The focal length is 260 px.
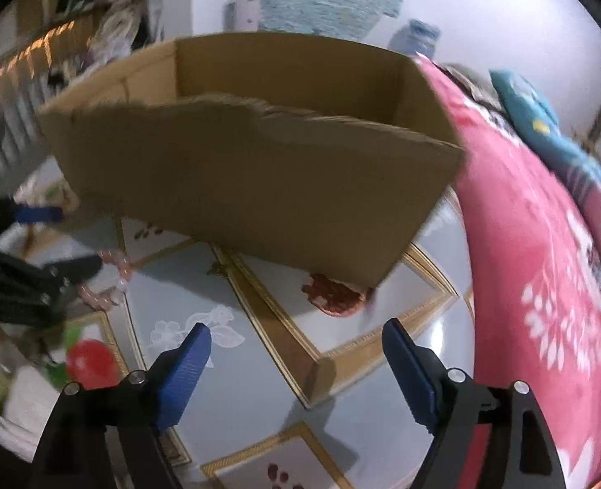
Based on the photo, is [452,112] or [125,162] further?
[452,112]

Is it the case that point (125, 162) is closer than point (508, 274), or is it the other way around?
point (125, 162)

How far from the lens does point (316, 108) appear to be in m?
0.282

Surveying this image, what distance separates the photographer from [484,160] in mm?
262

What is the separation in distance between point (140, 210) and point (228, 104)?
0.130 metres

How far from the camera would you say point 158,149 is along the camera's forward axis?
112 millimetres

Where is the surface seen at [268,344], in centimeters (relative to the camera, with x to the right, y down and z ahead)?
(-1.9, 5.8, 14.1)

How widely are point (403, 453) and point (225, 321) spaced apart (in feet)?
0.451

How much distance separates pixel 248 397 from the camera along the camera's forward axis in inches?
4.74

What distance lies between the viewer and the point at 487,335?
6.16 inches

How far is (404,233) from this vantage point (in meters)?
0.117

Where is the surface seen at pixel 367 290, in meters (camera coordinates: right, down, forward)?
(0.046, 0.031, 0.167)

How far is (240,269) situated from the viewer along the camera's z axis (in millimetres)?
169

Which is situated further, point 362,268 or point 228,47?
point 228,47

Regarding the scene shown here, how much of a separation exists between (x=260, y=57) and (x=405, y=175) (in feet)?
0.858

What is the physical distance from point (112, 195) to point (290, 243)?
151 mm

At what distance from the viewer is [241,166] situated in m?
0.111

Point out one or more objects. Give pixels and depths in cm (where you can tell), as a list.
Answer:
- red floral blanket (547,275)
- tablecloth (256,383): 12.6 cm
- bracelet (106,283)
- box (256,179): 11.5 cm
